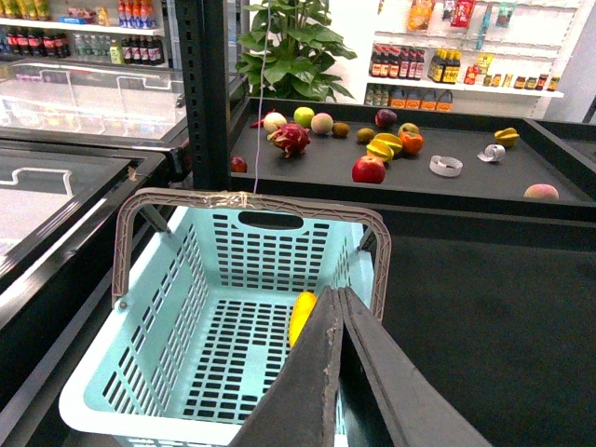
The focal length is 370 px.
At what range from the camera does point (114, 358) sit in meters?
0.370

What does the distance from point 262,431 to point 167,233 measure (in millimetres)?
481

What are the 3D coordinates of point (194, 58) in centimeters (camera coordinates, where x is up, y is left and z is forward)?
(33.4, 20.3, 72.4)

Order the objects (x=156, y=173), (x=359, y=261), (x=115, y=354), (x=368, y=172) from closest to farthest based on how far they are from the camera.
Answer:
(x=115, y=354), (x=359, y=261), (x=156, y=173), (x=368, y=172)

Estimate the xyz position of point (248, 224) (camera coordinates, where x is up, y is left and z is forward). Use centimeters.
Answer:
(0.6, 8.3, 62.8)

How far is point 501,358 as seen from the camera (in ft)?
2.020

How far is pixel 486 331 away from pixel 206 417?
0.495 metres

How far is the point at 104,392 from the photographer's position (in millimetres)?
355

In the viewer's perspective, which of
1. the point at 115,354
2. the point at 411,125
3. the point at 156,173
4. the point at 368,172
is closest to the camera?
the point at 115,354

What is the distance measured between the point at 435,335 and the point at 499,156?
3.102 ft

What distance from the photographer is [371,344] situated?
0.244 ft

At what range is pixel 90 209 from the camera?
647mm

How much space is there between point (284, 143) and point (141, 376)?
92.2cm

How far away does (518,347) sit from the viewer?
2.082ft

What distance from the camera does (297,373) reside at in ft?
0.219

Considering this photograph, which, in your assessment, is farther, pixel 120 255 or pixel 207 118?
pixel 207 118

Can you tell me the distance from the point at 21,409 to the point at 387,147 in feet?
3.715

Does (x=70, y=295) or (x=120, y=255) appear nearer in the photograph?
(x=120, y=255)

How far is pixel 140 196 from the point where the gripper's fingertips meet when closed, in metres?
0.340

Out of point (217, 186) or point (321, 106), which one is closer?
point (217, 186)

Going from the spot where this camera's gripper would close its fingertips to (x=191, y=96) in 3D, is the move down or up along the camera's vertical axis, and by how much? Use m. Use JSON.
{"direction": "up", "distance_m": 0.292}

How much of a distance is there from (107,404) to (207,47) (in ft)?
2.139

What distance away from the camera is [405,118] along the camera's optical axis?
1548 millimetres

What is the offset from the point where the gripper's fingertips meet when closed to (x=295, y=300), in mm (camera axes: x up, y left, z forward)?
(-116, 14, 594)

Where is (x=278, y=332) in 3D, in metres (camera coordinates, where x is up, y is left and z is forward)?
(-0.177, 0.032, 0.630)

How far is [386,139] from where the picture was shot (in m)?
1.308

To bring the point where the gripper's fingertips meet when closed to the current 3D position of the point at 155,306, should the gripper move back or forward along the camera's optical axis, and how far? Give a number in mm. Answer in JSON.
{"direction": "forward", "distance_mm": 356}
